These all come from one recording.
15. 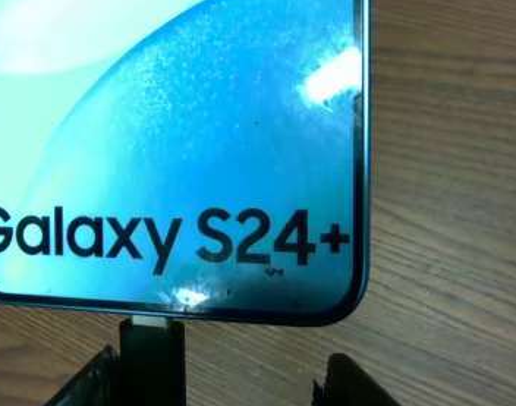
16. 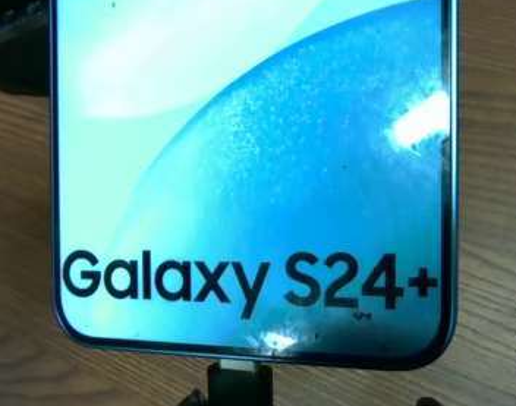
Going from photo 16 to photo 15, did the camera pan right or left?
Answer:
Right.
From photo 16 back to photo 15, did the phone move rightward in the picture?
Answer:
No.
